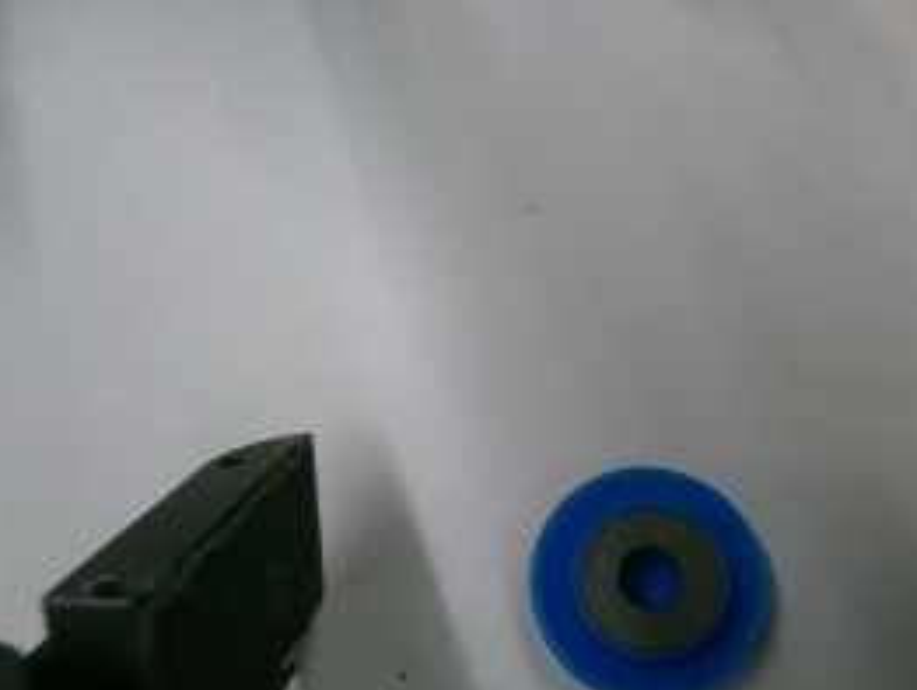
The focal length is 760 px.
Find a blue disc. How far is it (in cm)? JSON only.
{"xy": [638, 677], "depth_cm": 9.1}
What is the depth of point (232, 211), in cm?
12.4
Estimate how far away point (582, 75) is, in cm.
13.5
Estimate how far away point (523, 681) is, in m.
0.097
